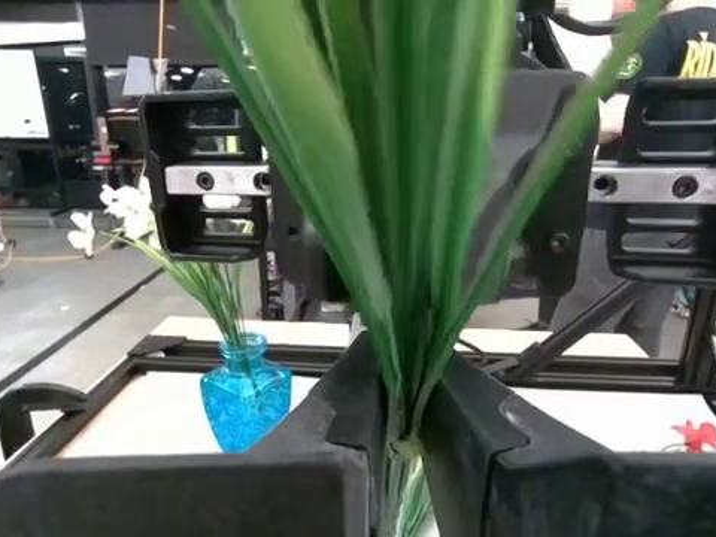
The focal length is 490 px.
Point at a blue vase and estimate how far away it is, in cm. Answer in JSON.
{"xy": [248, 387], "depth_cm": 45.7}
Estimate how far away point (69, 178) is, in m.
4.638
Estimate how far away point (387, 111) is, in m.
0.071
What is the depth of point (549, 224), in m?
0.127
